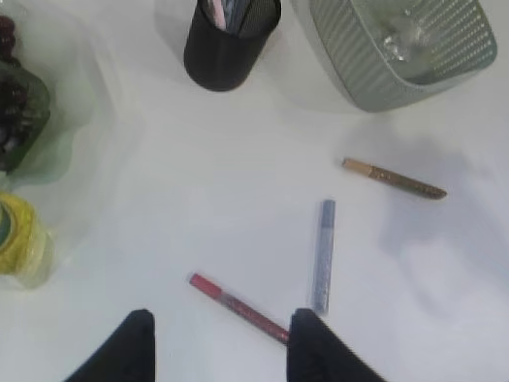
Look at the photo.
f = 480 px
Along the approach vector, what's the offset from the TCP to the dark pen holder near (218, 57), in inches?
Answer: 16.3
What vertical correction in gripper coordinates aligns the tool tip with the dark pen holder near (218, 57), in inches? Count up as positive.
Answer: 1.9
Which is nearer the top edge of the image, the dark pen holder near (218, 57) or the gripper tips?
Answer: the dark pen holder near (218, 57)
